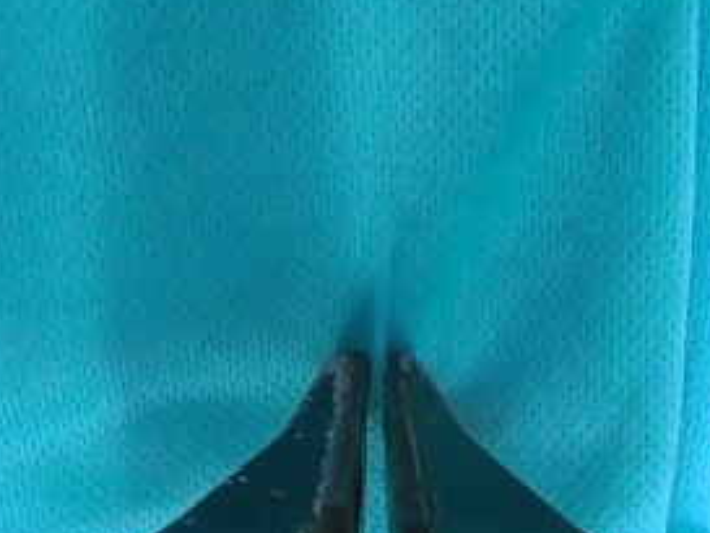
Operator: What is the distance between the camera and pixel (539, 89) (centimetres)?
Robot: 12.8 cm
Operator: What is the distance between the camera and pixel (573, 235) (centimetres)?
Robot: 13.2 cm
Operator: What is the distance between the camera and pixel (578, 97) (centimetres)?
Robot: 12.7 cm
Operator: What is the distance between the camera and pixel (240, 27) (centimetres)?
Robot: 12.9 cm
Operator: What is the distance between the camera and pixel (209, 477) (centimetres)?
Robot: 15.2 cm
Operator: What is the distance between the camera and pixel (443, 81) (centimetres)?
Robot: 12.9 cm
